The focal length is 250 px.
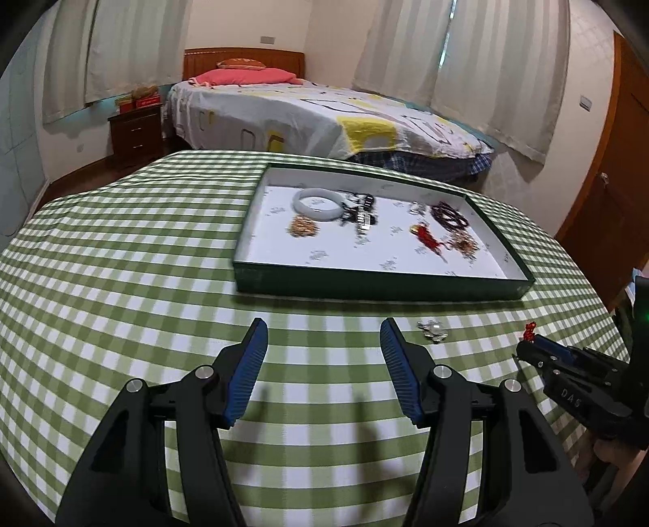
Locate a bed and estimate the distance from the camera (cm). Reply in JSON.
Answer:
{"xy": [324, 118], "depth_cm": 52.7}

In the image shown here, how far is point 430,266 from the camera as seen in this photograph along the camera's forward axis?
0.867 feet

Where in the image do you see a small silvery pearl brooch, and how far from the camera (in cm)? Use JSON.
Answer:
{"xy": [433, 330], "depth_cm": 19.4}

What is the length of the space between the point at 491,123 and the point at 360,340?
5.735 ft

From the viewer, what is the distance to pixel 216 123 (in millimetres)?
932

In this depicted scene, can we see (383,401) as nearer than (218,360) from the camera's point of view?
No

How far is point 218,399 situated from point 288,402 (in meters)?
0.089

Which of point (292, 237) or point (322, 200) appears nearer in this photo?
point (292, 237)

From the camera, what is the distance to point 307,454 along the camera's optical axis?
0.115 metres

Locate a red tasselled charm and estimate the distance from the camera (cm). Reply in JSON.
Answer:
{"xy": [427, 237], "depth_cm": 29.6}

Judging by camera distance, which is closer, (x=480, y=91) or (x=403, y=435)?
(x=403, y=435)

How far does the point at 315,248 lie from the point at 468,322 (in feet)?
0.566

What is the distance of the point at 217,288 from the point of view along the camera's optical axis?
7.83 inches

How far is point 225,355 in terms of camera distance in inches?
3.32

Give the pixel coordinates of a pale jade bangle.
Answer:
(319, 203)

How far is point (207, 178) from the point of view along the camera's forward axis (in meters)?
0.357

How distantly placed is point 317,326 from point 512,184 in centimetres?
182.9

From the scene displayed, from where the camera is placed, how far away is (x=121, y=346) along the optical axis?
136 mm

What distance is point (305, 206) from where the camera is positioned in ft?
0.961

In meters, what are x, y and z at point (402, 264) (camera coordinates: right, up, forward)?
(0.082, -0.003, 0.258)

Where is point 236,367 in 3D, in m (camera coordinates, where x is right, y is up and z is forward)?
(-0.031, -0.037, 0.079)
